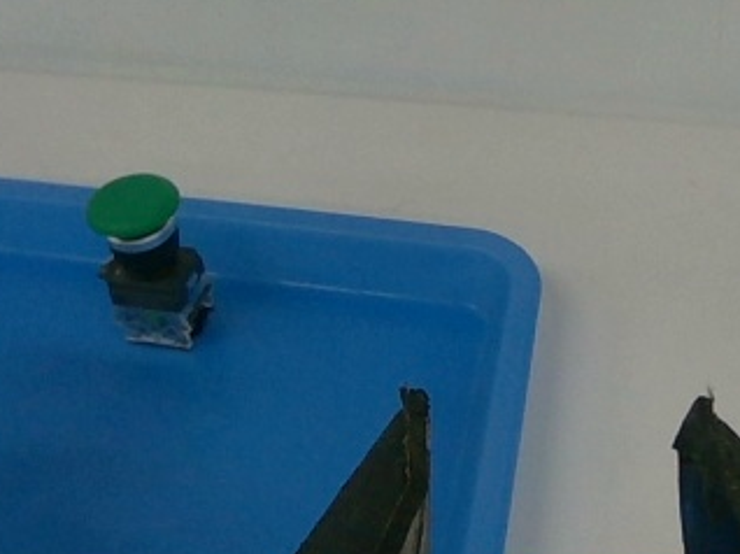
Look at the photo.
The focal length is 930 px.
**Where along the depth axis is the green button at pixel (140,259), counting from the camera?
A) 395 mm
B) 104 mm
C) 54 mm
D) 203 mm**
A

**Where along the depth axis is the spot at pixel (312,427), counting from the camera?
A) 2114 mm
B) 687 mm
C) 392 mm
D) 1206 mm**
C

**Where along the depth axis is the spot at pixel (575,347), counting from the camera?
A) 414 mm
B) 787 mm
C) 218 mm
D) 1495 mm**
A

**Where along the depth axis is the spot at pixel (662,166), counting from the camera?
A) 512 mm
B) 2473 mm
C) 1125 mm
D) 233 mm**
A

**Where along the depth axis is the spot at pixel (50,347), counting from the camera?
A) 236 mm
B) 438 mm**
B

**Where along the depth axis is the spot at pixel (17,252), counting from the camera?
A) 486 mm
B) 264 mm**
A

